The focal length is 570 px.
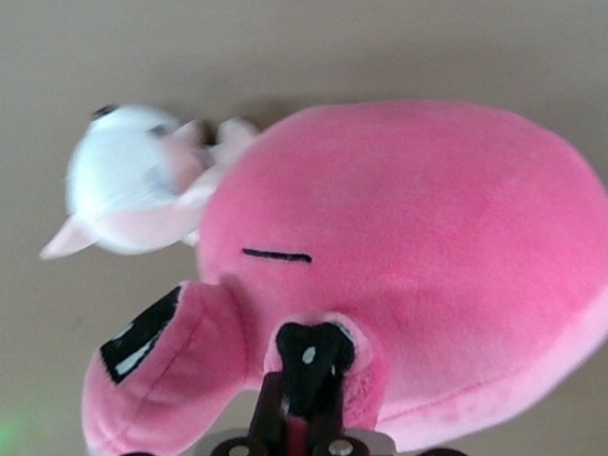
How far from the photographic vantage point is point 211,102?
0.543 metres

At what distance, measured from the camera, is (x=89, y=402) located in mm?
192

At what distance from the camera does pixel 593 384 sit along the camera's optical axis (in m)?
0.508

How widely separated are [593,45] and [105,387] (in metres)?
0.400

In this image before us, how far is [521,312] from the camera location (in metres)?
0.192

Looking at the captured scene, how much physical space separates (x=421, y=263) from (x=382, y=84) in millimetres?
313

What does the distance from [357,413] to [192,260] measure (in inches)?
19.11

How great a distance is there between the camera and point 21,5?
1.908 feet

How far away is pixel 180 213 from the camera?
0.431 meters

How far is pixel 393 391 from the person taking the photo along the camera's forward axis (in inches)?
7.29

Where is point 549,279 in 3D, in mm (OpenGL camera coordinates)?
(86, -18, -196)

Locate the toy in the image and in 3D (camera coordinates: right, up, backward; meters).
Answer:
(441, 253), at (0.048, -0.009, -0.195)

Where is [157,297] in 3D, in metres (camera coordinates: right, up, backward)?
(-0.165, -0.078, -0.665)

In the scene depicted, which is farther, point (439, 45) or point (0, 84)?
point (0, 84)

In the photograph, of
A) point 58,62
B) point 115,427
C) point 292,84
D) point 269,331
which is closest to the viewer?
point 115,427

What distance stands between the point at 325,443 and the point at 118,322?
2.053 feet

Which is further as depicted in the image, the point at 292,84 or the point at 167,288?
the point at 167,288

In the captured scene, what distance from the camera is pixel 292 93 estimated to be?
51.0 centimetres
